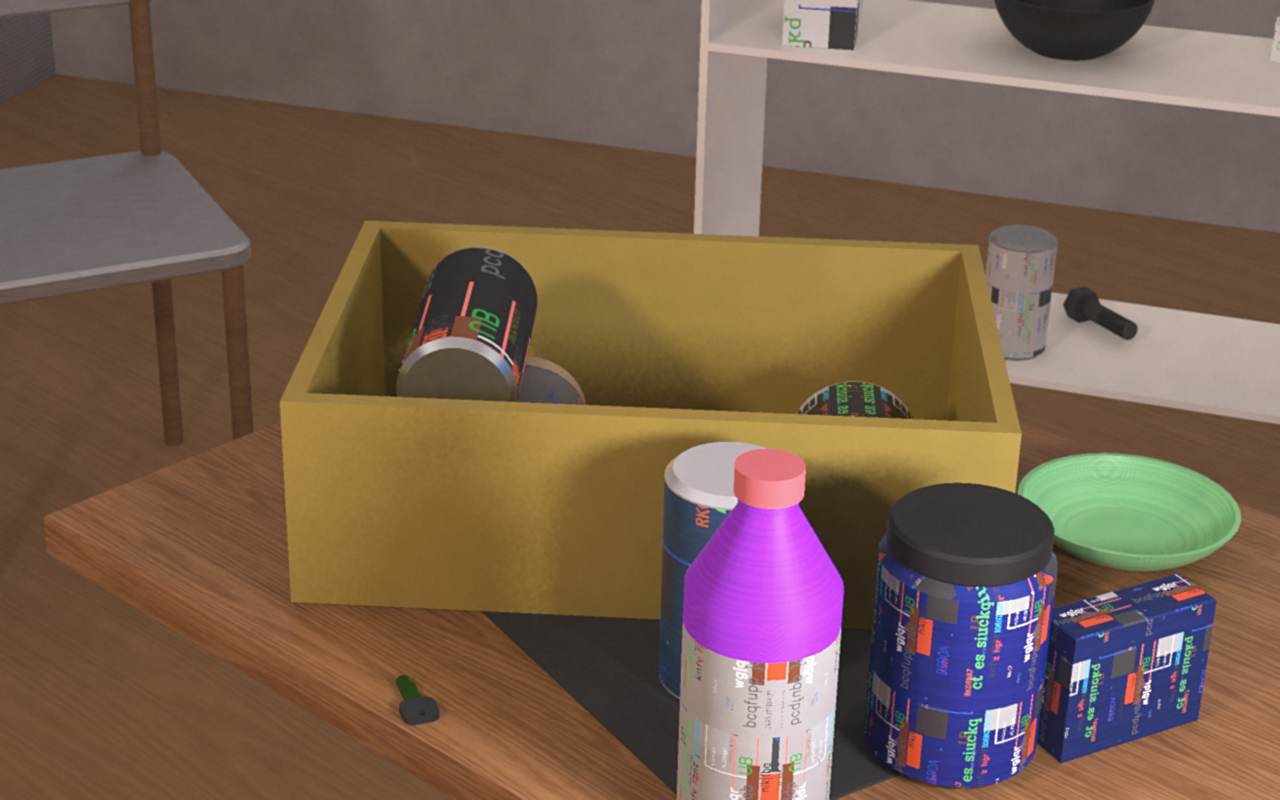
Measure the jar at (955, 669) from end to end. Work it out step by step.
Actual span ~ 14.4 cm
Endpoints: (942, 787), (976, 484)
Span in the image = sqrt((976 - 942)**2 + (787 - 484)**2) = 305 px
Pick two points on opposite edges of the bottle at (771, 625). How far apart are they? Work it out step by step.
Actual span ~ 6.7 cm
Endpoints: (683, 622), (840, 628)
Span in the image = sqrt((840 - 683)**2 + (628 - 622)**2) = 157 px
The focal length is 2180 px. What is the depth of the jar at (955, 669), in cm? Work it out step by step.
Depth = focal length * actual span / span in the image = 2180 * 14.4 / 305 = 102.9 cm
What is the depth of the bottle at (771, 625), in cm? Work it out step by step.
Depth = focal length * actual span / span in the image = 2180 * 6.7 / 157 = 93.0 cm
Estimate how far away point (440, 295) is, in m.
1.210
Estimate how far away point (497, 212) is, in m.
4.197
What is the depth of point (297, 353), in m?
3.592
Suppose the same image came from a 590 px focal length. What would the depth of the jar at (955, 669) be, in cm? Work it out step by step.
Depth = focal length * actual span / span in the image = 590 * 14.4 / 305 = 27.9 cm
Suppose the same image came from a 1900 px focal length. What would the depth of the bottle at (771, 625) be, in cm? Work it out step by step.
Depth = focal length * actual span / span in the image = 1900 * 6.7 / 157 = 81.1 cm
